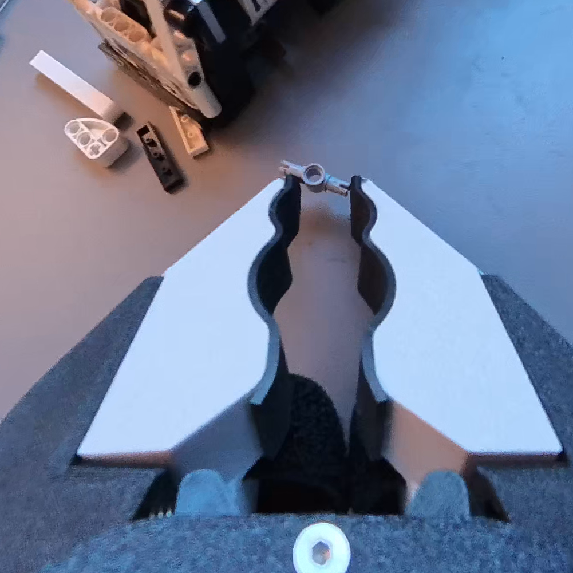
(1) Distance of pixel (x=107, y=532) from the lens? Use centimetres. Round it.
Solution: Roughly 6 centimetres.
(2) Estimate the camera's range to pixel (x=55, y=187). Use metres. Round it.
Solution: The depth is 0.19 metres.
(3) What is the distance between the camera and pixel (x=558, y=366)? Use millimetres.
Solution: Roughly 74 millimetres.
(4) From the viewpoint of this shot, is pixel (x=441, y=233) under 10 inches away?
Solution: yes
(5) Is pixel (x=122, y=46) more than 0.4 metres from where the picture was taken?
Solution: no
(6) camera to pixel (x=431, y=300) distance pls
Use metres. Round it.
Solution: Close to 0.09 metres.
